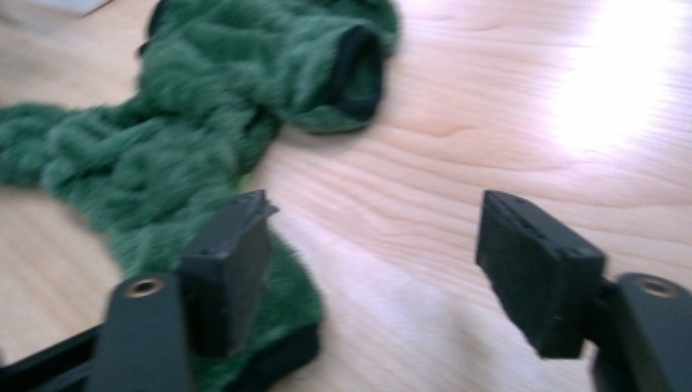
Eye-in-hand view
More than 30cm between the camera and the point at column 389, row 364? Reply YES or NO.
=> NO
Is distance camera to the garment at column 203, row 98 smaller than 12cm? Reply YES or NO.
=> NO
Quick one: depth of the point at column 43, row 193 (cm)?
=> 19.0
